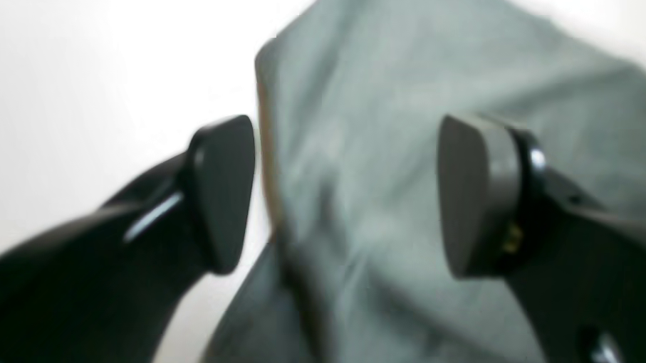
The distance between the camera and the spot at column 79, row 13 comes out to 0.21 metres.
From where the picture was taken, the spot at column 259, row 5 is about 0.24 metres away.
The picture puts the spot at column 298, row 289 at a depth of 0.24 metres.
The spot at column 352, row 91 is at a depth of 0.26 metres.
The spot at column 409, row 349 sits 0.26 metres from the camera.
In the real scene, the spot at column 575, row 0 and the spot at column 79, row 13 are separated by 0.42 metres, point to point.
